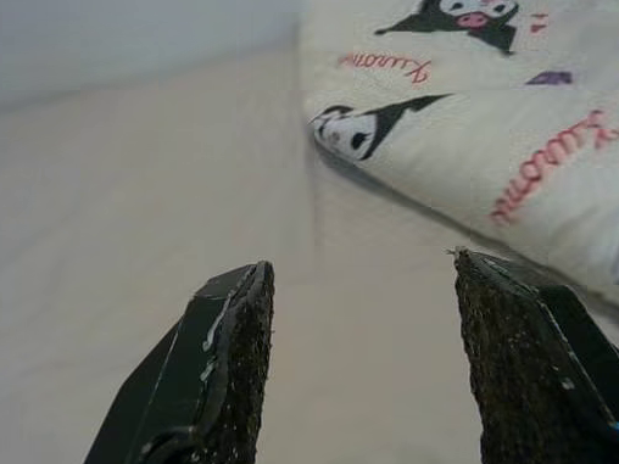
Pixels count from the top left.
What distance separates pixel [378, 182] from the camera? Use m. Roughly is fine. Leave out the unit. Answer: 0.59
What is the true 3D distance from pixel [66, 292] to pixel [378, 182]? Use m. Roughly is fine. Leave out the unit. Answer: 0.38
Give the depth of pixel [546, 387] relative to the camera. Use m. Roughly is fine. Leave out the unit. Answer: 0.07
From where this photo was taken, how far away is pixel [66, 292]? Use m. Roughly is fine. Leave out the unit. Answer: 0.58
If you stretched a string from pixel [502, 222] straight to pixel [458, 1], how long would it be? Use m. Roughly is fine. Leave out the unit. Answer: 0.48
